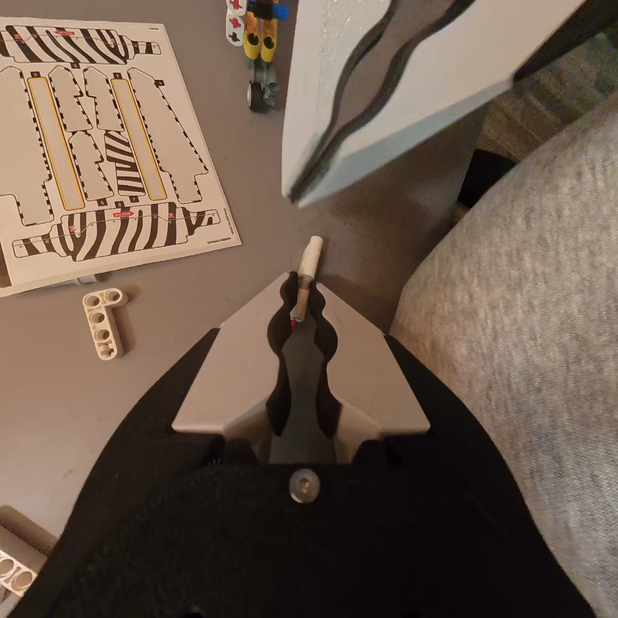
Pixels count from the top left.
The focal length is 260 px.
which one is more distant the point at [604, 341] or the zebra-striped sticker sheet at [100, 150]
the zebra-striped sticker sheet at [100, 150]

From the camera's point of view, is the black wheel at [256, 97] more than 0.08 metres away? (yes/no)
yes

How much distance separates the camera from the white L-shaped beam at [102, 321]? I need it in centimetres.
12.3 centimetres

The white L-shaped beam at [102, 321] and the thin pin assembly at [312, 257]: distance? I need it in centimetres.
10.9 centimetres

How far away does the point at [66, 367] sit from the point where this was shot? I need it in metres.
0.116 metres

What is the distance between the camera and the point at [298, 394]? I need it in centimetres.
14.4 centimetres

